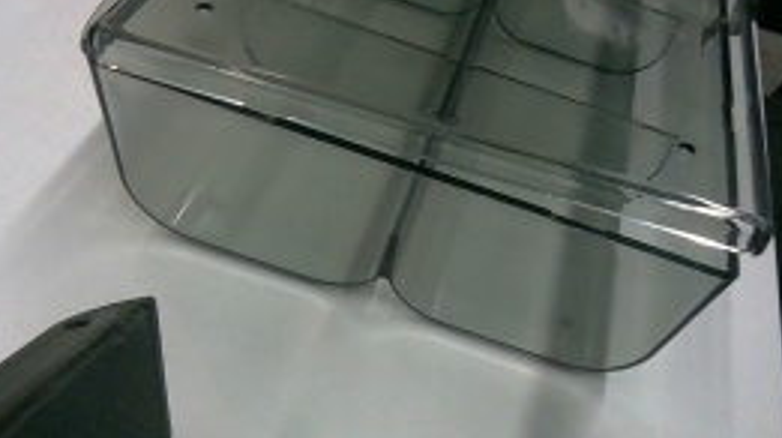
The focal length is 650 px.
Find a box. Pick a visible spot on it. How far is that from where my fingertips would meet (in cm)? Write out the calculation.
Where the fingertips would meet: pixel (474, 343), depth ≈ 11.4 cm
Box: pixel (429, 136), depth ≈ 11.4 cm
Ahead = object depth - fingertip depth = 11.4 - 11.4 = 0.0 cm
Right of the fingertips ≈ -0.8 cm
Down from the fingertips ≈ -3.6 cm
Total distance = √(ahead² + right² + down²) = √(0.0² + (-0.8)² + (-3.6)²) = 3.7 cm
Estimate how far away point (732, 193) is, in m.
0.121
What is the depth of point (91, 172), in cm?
15.7
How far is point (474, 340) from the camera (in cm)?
15.1
